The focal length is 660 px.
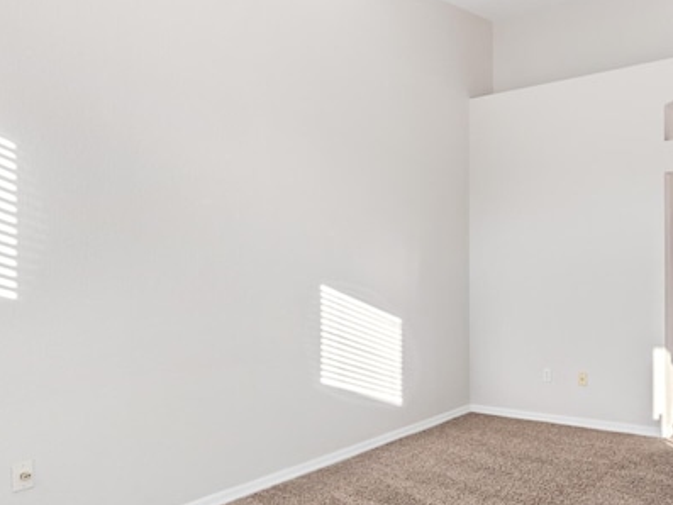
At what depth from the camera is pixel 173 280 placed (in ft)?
10.0

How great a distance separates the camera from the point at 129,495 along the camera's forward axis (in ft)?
9.20

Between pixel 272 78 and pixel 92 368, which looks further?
pixel 272 78

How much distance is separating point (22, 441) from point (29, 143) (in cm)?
117

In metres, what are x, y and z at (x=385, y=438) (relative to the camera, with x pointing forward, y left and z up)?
(4.44, -0.33, -1.25)

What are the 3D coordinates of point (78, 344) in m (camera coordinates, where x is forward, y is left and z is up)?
(2.63, 1.07, -0.38)

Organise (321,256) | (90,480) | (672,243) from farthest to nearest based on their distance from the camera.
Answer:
(672,243), (321,256), (90,480)

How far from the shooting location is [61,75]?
2627 millimetres

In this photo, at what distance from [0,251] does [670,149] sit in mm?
4273

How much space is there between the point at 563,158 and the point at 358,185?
5.81ft

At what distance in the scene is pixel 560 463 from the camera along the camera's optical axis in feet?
13.3

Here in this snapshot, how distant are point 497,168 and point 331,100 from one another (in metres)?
1.87

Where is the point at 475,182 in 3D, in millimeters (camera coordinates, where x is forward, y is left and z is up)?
(5532, -1111, 565)

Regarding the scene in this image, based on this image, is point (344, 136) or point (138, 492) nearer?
point (138, 492)

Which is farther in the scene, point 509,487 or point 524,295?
point 524,295

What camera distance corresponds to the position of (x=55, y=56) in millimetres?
2607

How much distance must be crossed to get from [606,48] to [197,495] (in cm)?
449

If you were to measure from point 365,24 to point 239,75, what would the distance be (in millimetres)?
1329

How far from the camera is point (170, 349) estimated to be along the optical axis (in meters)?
3.02

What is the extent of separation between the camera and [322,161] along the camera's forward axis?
4.03 meters

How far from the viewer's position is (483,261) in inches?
215

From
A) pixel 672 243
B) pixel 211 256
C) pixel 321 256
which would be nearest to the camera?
pixel 211 256

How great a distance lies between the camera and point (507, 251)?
537 cm
